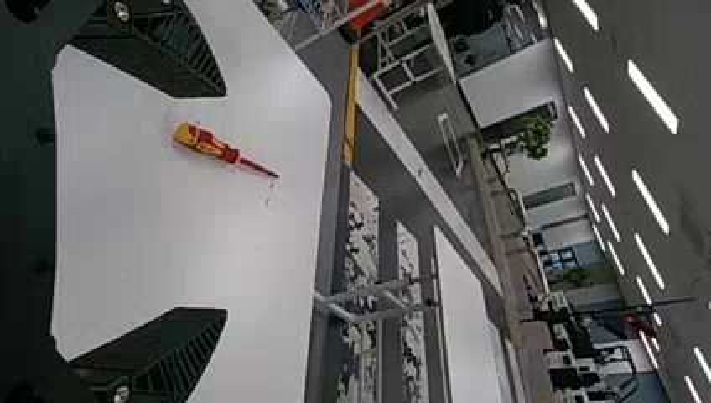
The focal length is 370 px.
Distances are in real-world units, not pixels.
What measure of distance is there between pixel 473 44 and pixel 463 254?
492.1 centimetres

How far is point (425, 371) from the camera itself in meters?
2.631

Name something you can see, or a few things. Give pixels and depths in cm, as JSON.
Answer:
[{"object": "plant", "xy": [534, 138], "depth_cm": 808.7}]

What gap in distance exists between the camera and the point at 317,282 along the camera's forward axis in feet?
6.210

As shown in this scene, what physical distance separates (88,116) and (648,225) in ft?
26.330

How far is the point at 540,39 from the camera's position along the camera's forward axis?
7.465 meters

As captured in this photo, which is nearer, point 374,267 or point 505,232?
point 374,267

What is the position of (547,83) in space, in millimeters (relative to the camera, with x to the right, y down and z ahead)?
(4080, -2559, 7932)

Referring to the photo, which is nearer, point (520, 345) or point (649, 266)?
point (520, 345)

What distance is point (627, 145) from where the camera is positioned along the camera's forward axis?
593.5 cm

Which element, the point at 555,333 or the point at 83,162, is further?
the point at 555,333

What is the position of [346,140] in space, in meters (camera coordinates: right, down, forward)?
(-0.114, -0.453, 2.772)

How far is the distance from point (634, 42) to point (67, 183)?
602.0 cm

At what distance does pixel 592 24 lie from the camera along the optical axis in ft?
18.879

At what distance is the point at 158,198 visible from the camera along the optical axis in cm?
43.3

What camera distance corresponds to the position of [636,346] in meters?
8.764

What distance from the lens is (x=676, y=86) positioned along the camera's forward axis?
396.6 centimetres

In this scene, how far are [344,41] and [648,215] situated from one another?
236.99 inches
